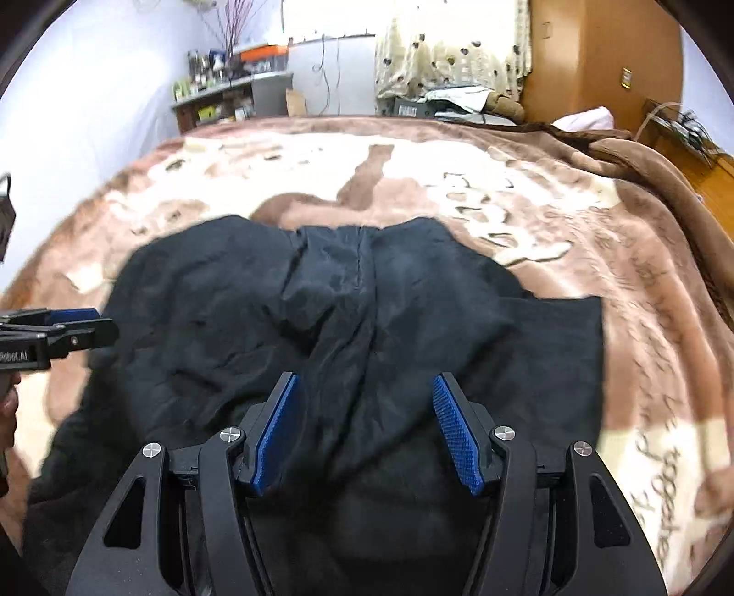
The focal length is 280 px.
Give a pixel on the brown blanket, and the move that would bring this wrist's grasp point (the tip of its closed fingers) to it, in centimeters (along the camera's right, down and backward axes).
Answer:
[597,220], offset (44.0, -20.3, -25.5)

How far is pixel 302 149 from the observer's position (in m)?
0.639

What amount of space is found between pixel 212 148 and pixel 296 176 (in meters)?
0.479

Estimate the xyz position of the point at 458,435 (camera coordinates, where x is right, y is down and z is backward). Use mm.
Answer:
(31, 42, -83)

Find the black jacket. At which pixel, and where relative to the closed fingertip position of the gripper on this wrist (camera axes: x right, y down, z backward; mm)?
[358, 312], offset (-6, -34, -55)

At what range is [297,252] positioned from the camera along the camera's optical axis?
0.752ft

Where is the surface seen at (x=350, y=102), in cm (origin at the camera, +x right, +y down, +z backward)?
(-9.7, -133.4, -148.1)

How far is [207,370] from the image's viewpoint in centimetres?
15.8

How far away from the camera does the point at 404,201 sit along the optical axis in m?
0.417

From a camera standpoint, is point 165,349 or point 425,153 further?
point 425,153

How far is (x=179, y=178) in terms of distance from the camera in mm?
577

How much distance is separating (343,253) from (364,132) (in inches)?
26.93

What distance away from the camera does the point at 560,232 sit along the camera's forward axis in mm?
367

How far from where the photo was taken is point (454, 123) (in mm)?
796

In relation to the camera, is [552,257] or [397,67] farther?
[397,67]

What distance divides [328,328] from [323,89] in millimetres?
1923

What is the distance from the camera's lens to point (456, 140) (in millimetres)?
654

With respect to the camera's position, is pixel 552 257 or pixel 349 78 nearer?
pixel 552 257

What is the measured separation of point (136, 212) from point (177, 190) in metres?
0.117
